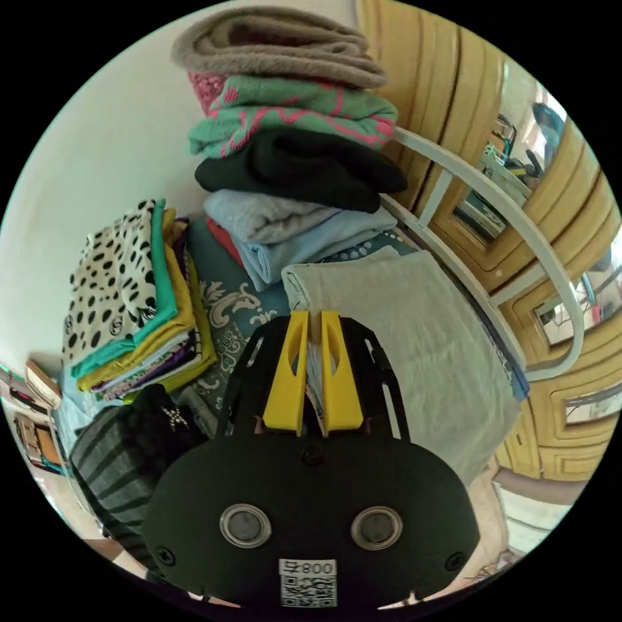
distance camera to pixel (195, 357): 30.1 cm.
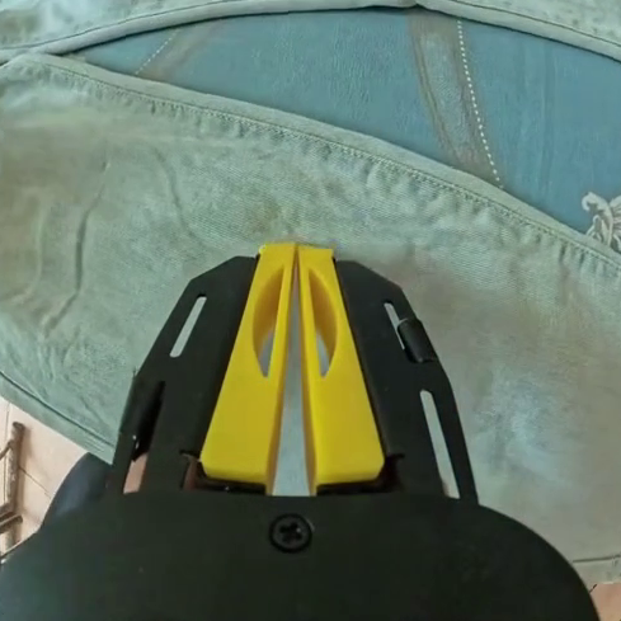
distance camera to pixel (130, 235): 21.3 cm.
